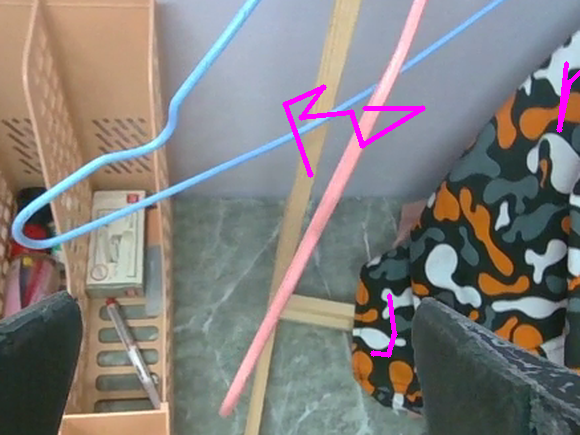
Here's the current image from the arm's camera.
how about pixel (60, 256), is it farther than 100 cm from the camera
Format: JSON {"answer": false}
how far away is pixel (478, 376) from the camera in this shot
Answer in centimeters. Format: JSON {"answer_cm": 10.1}
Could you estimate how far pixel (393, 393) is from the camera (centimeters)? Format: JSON {"answer_cm": 53.4}
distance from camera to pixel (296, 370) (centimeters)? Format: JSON {"answer_cm": 56.2}
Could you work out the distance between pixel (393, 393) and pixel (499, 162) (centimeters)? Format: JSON {"answer_cm": 23.0}
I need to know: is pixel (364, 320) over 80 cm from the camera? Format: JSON {"answer": false}
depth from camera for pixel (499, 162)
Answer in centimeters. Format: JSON {"answer_cm": 49.5}
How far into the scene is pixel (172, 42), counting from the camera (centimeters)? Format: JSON {"answer_cm": 48.6}
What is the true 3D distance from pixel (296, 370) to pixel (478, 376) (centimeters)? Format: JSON {"answer_cm": 47.8}
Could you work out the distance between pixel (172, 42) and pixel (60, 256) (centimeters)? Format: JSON {"answer_cm": 24.2}
